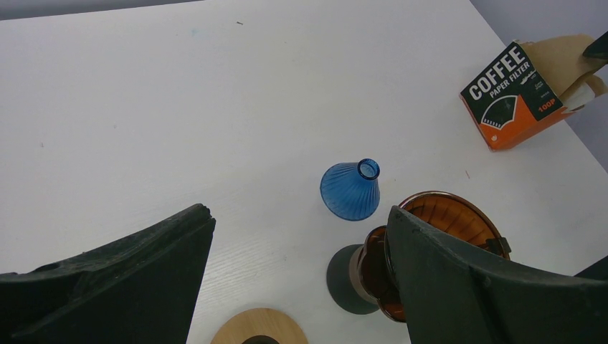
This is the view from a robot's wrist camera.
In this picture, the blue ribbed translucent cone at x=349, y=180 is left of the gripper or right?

right

